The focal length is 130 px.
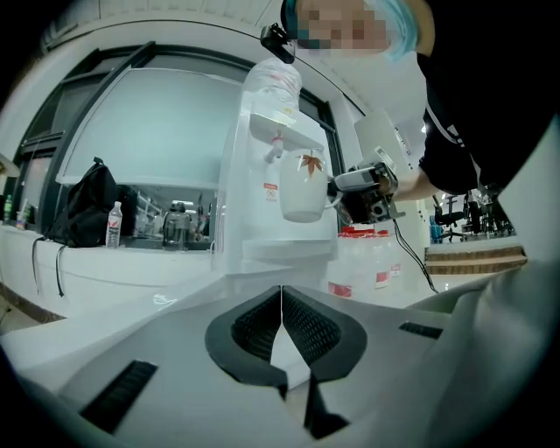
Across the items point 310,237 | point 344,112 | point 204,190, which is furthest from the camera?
point 344,112

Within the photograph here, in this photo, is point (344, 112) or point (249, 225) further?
point (344, 112)

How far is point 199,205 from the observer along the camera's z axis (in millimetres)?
770

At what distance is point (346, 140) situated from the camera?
1439 mm

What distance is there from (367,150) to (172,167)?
1.858m

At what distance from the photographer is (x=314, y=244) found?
29.5 cm

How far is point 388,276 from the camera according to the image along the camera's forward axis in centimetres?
59.4

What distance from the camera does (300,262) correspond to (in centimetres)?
28.6

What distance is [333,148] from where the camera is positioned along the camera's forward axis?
152.0cm

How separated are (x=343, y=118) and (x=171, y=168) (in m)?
2.055

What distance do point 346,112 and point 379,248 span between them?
1854 millimetres

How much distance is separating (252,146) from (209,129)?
924mm

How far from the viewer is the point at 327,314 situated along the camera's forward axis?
2.46 inches

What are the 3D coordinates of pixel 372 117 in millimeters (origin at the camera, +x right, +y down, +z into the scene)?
(1106, -1273, 1139)

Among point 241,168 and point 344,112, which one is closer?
point 241,168

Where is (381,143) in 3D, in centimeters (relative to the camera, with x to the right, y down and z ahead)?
(111.5, -89.1, 111.7)

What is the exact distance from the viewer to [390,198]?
218 mm

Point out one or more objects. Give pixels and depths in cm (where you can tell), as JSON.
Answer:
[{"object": "bottle", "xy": [114, 226]}, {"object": "cup", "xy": [303, 187]}, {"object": "tap", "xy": [276, 144], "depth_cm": 25.9}, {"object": "black bag", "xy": [87, 206]}]
